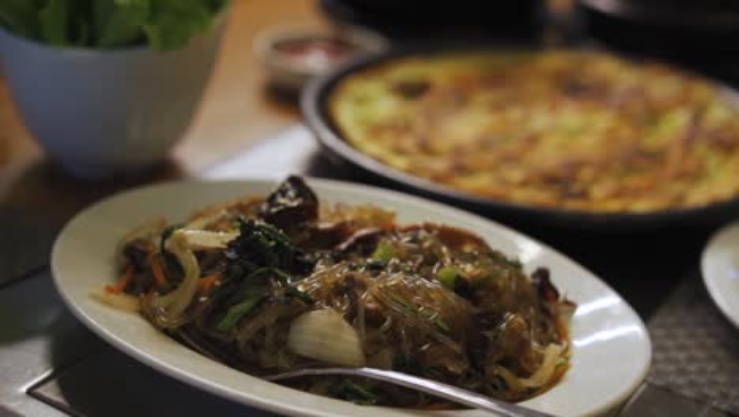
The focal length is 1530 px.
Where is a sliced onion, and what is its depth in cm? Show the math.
Pixel: (187, 283)
Edges: (174, 319), (185, 232)
Size in pixels = √((185 - 174)² + (319 - 232)²) = 88 px
Actual size ≈ 3.9 cm
Distance from the camera = focal length × actual size / size in pixels = 1530 × 3.9 / 88 = 67.8 cm
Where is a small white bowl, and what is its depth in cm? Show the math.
Pixel: (310, 52)
Edges: (261, 60), (384, 40)
Size in pixels = √((384 - 261)² + (60 - 40)²) = 125 px
Actual size ≈ 9.4 cm
Distance from the camera = focal length × actual size / size in pixels = 1530 × 9.4 / 125 = 115.1 cm
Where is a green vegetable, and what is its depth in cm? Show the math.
Pixel: (264, 251)
Edges: (229, 245), (311, 264)
Size in pixels = √((311 - 229)² + (264 - 245)²) = 84 px
Actual size ≈ 3.8 cm
Distance from the camera = focal length × actual size / size in pixels = 1530 × 3.8 / 84 = 69.2 cm
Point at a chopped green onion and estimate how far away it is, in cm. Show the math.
Pixel: (239, 311)
Edges: (218, 329), (259, 294)
Size in pixels = √((259 - 218)² + (329 - 294)²) = 54 px
Actual size ≈ 2.4 cm
Distance from the camera = focal length × actual size / size in pixels = 1530 × 2.4 / 54 = 68.0 cm
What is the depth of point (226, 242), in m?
0.70
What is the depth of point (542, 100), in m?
1.10
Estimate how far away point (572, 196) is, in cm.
91.4
